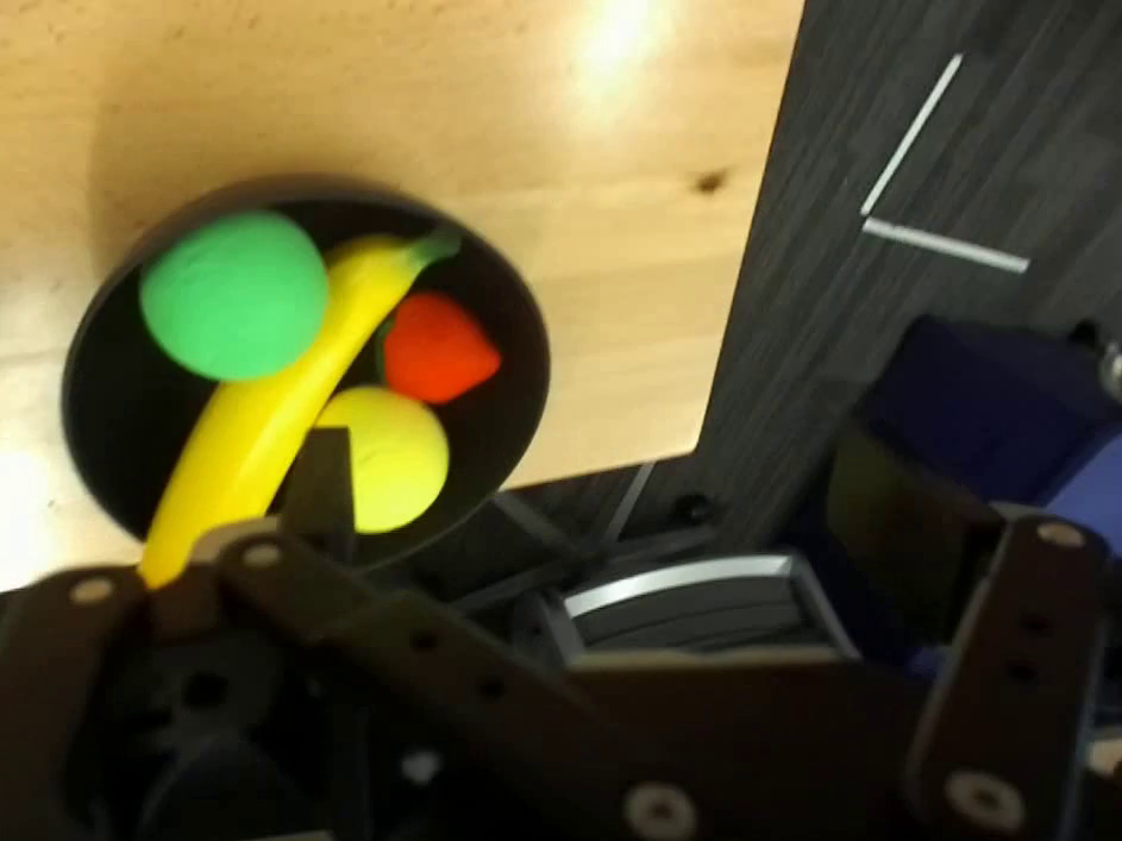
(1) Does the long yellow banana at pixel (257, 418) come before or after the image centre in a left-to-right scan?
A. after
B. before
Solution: B.
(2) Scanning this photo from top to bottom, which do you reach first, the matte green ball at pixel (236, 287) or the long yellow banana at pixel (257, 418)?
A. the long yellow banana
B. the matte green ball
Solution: B.
